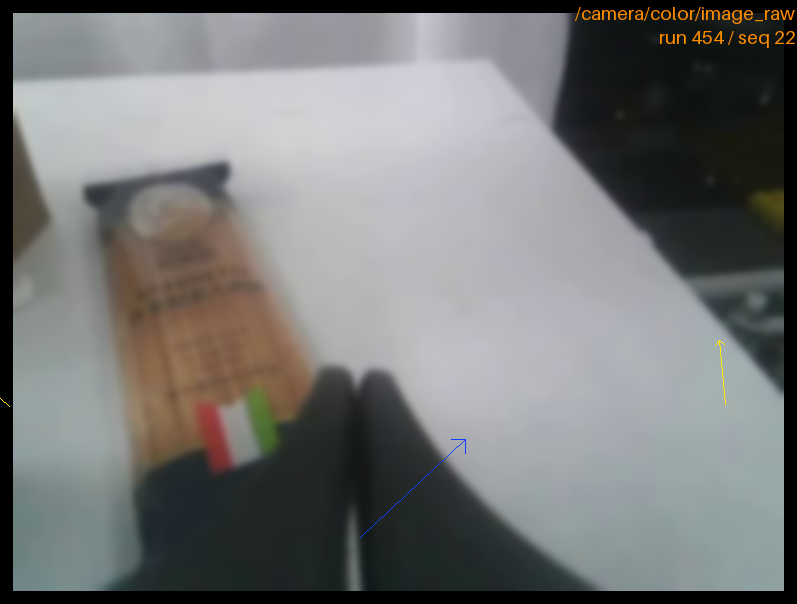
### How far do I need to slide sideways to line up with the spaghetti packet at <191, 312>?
left 3.3 in

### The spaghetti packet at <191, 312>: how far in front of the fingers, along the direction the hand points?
8.2 in

